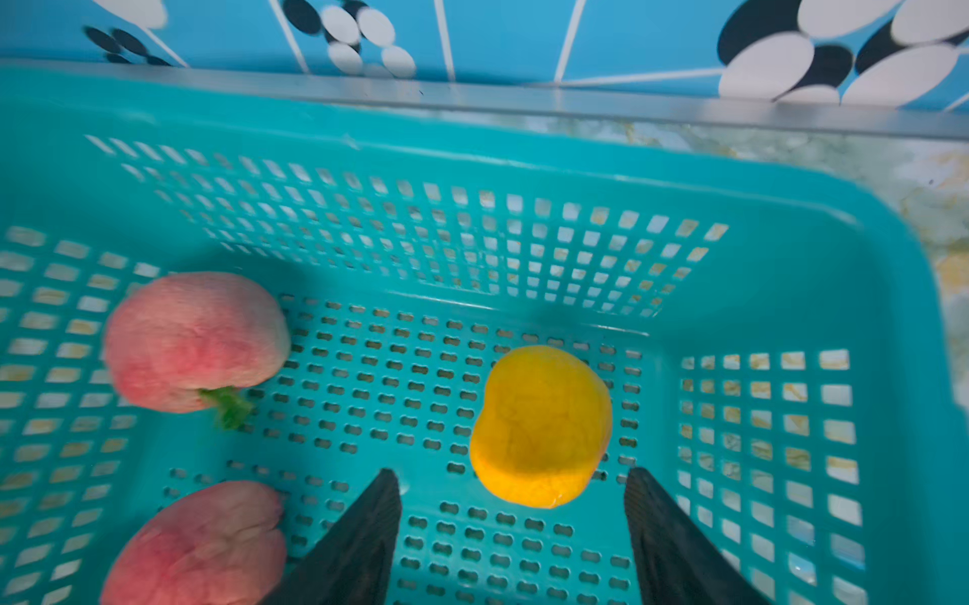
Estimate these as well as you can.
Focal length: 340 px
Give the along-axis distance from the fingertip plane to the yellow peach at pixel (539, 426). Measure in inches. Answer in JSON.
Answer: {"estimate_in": 1.4}
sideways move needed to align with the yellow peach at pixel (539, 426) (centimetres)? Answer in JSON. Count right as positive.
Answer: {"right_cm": 1.4}
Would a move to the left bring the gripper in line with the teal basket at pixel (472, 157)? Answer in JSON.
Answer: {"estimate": true}
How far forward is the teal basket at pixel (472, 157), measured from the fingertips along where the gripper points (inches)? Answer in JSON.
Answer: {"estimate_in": 2.3}
